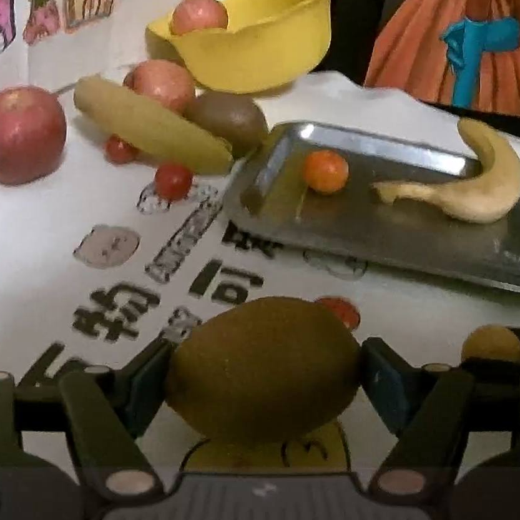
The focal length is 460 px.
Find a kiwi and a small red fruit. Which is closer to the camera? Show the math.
Kiwi: pixel (229, 117), depth ~ 32.9 cm
Small red fruit: pixel (173, 181), depth ~ 28.5 cm
Compare the depths: 28.5 < 32.9
Answer: small red fruit
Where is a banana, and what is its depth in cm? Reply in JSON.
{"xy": [482, 198], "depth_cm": 31.1}
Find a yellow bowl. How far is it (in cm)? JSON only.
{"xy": [278, 35], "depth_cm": 41.4}
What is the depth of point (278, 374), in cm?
12.8
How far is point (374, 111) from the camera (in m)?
0.534
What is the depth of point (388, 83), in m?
0.925
